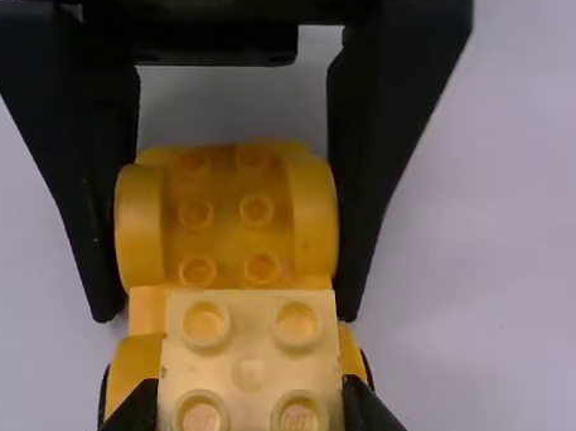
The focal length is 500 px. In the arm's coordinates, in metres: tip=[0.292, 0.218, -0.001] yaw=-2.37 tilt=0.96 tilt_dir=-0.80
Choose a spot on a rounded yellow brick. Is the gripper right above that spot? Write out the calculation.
Rounded yellow brick: at (201, 416)
Where the gripper would land: (249, 405)
Gap right in the picture ≈ -0.008 m
Gap up in the picture ≈ -0.003 m
Picture right, in the arm's axes = (cos(yaw), sin(yaw)) = (cos(-2.37), sin(-2.37)) = (-0.717, -0.697)
Picture up, in the arm's axes = (-sin(yaw), cos(yaw)) = (0.697, -0.717)
Move = gap right · picture right + gap up · picture up = -0.008 · (-0.717, -0.697) + (-0.003) · (0.697, -0.717) = (0.004, 0.008) m
Goal = tip + move = (0.292, 0.218) + (0.004, 0.008) = (0.296, 0.226) m
Distance to move = √(0.004² + 0.008²) = 0.009 m
Lined up (within 0.02 m)? 0.009 < 0.02, so yes
